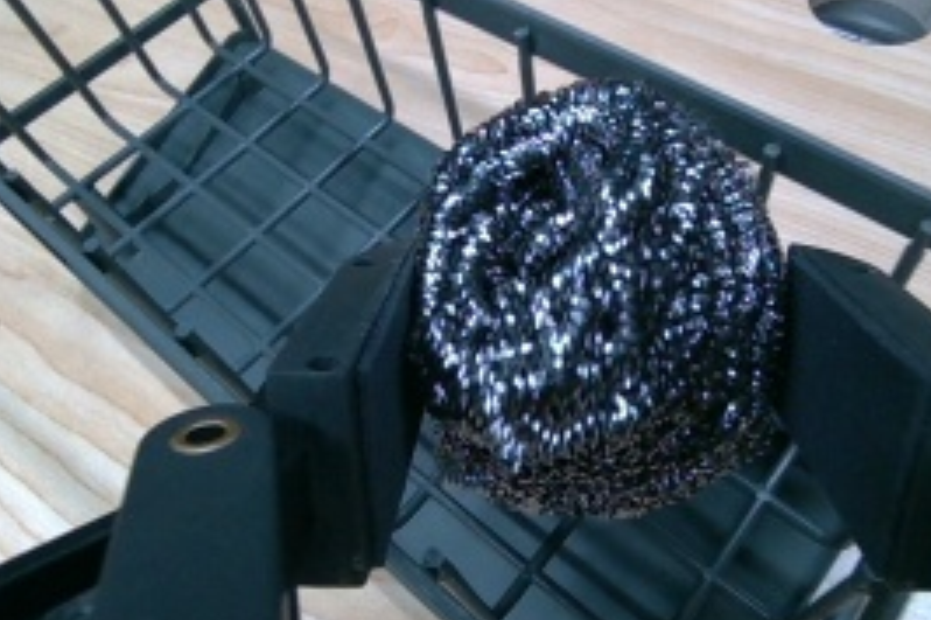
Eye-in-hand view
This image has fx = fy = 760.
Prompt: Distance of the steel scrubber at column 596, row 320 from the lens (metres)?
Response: approximately 0.087m

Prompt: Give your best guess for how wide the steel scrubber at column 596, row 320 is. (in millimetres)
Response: approximately 45mm

